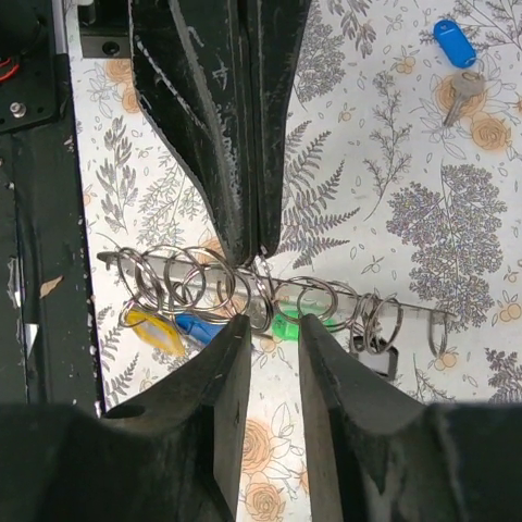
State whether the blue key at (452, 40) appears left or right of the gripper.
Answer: right
